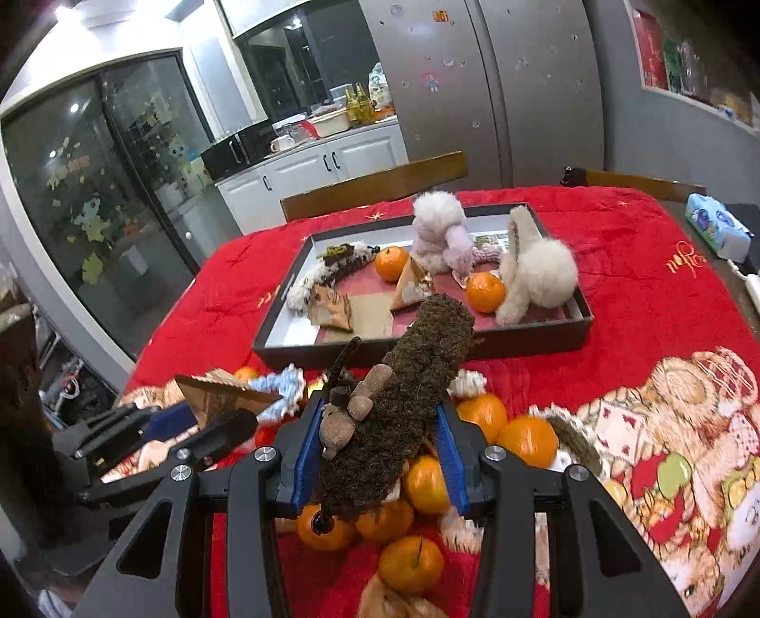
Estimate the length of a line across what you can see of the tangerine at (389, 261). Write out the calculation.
Actual size ≈ 4.0 cm
Edge pixels: (382, 278), (397, 246)
Size in pixels = √((397 − 382)² + (278 − 246)²) = 35 px
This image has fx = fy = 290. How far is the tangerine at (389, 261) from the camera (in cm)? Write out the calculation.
Distance from the camera = focal length × actual size / size in pixels = 290 × 4.0 / 35 = 33.1 cm
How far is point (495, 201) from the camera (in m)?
0.418
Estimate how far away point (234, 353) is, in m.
0.333
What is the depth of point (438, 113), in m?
0.917
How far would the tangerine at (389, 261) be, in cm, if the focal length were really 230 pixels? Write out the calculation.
Distance from the camera = focal length × actual size / size in pixels = 230 × 4.0 / 35 = 26.3 cm
